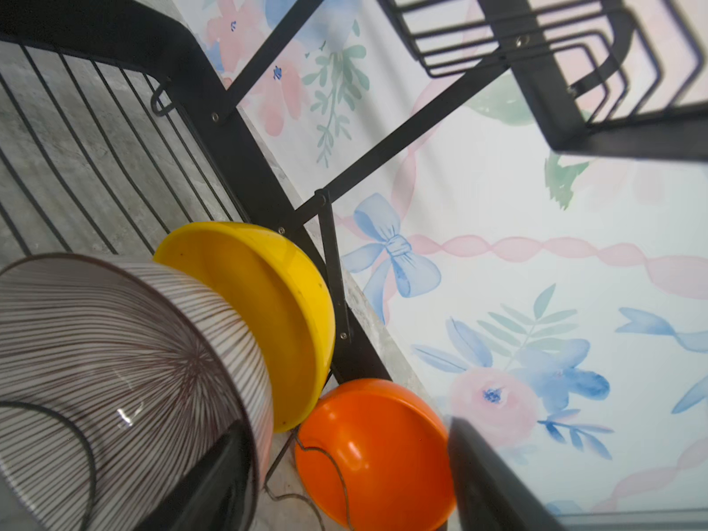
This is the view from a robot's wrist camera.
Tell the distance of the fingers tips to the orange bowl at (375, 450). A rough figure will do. Around 15 cm
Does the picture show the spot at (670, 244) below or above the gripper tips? Above
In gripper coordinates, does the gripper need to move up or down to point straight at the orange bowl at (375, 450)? Down
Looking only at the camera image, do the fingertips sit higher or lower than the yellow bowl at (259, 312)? Lower
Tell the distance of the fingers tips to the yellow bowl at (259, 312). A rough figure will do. Around 7 cm
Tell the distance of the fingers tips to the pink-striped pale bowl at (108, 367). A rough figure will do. Around 12 cm
